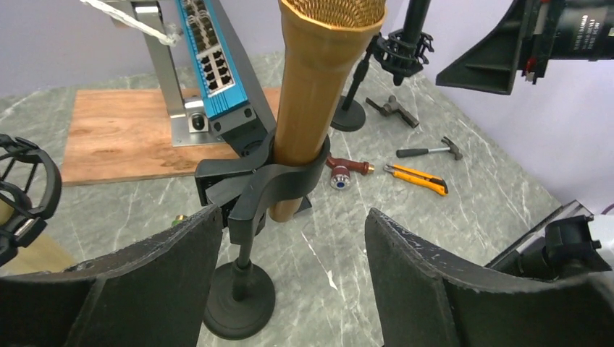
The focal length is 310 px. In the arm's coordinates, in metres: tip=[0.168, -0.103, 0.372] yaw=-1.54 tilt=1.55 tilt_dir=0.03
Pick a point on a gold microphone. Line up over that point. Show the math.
Gold microphone: at (329, 27)
Going straight down, the gripper lands at: (247, 344)
Offset right in the picture ≈ 0.000 m
Offset up in the picture ≈ 0.046 m
Picture right, in the arm's axes = (cos(yaw), sin(yaw)) = (cos(-1.54), sin(-1.54)) = (0.031, -1.000)
Picture up, in the arm's axes = (-sin(yaw), cos(yaw)) = (1.000, 0.031)
Move = offset right × picture right + offset up × picture up = 0.000 × (0.031, -1.000) + 0.046 × (1.000, 0.031) = (0.046, 0.001) m
Goal = tip + move = (0.168, -0.103) + (0.046, 0.001) = (0.214, -0.102) m
Length of the move = √(0.046² + 0.001²) = 0.046 m
Lined up before the move (within 0.02 m)? 0.046 ≥ 0.02, so no
